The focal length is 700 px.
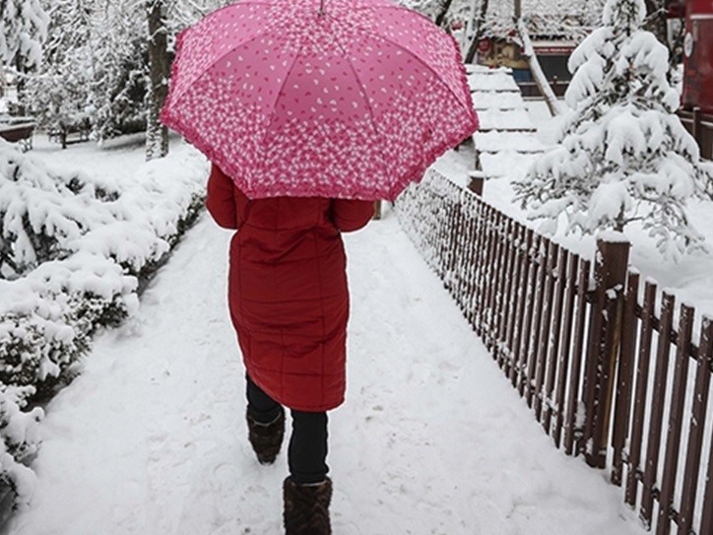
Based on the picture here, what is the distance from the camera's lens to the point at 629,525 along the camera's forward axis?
3418mm

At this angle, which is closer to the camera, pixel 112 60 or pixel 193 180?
pixel 193 180

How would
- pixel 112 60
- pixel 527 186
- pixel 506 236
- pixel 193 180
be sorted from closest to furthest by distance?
1. pixel 506 236
2. pixel 527 186
3. pixel 193 180
4. pixel 112 60

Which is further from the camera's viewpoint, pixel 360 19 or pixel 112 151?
pixel 112 151

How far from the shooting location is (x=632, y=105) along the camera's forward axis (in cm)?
775

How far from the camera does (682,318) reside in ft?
10.00

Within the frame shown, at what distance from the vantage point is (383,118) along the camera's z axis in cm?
235

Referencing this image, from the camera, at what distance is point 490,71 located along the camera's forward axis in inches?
837

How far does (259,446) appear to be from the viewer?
3606 mm

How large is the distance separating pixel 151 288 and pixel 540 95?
3301 cm

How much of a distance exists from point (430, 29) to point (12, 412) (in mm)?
2655

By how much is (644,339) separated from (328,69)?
199cm

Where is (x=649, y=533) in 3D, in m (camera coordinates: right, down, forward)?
(1.28, 1.17, 3.36)

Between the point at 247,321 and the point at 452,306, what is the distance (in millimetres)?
3985

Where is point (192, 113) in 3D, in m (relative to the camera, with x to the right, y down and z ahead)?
(-0.60, -0.56, 2.48)

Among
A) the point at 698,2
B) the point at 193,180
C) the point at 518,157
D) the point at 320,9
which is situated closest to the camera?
the point at 320,9

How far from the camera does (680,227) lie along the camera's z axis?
8.00m

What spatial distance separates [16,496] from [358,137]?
240cm

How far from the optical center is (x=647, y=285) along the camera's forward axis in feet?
11.0

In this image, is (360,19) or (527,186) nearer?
(360,19)

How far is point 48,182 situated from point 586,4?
22.5 meters

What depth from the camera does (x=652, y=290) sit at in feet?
10.9

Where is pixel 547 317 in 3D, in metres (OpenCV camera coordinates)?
(1.10, 0.29, 4.30)
